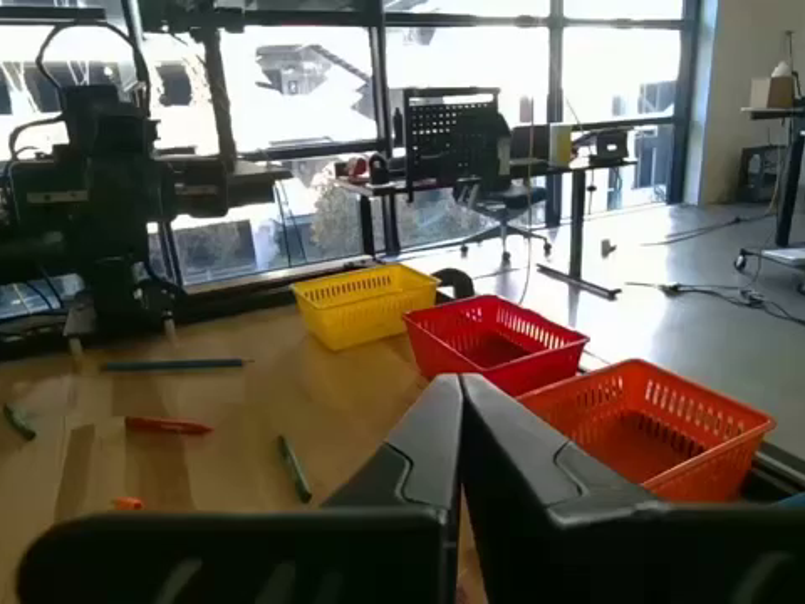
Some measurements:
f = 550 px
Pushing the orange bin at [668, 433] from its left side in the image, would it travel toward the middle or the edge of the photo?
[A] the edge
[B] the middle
A

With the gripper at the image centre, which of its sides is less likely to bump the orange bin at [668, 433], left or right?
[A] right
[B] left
B

